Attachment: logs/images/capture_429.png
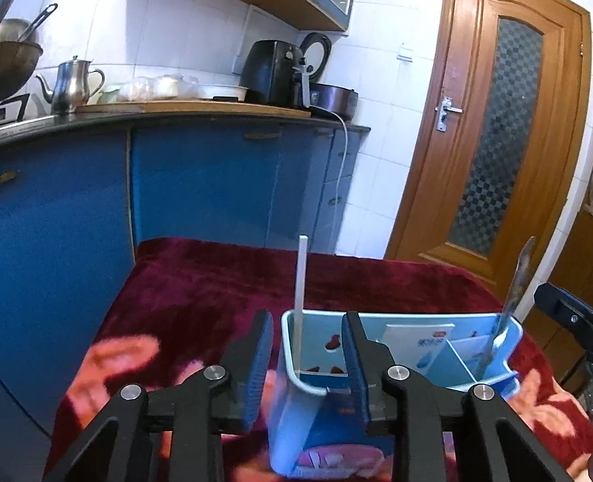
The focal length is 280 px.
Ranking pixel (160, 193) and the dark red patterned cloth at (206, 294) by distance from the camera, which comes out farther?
It's pixel (160, 193).
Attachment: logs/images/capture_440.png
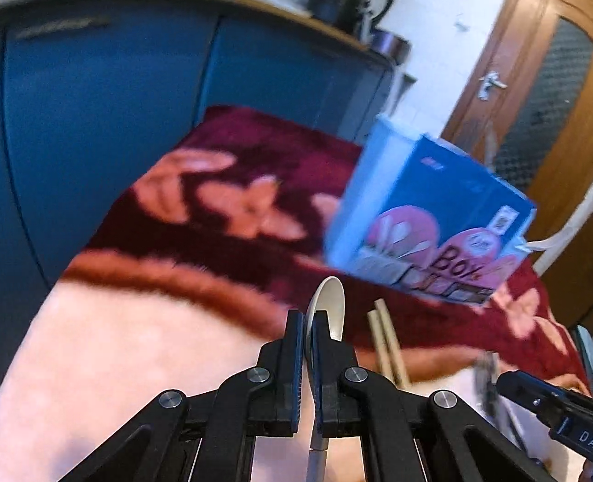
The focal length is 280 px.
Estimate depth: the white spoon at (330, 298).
I'd say 0.133 meters.
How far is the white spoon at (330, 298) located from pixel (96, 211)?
approx 0.526 meters
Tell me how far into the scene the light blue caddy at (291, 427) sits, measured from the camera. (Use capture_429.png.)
The depth is 0.127 meters.
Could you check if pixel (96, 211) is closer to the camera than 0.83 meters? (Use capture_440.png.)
Yep.
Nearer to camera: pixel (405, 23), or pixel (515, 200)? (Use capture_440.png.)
Pretty sure it's pixel (515, 200).
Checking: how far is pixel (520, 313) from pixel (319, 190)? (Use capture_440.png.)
Looks like 0.284 meters.
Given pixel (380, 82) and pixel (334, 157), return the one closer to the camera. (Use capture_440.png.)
Should be pixel (334, 157).
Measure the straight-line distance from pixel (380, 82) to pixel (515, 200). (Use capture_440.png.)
1.109 meters or so.
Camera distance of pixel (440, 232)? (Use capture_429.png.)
Depth: 1.351 meters.
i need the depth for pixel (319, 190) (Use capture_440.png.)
Roughly 0.305 meters.
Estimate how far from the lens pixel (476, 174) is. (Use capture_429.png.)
I'd say 1.171 meters.
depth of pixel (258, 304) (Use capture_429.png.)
Looks like 0.327 meters.
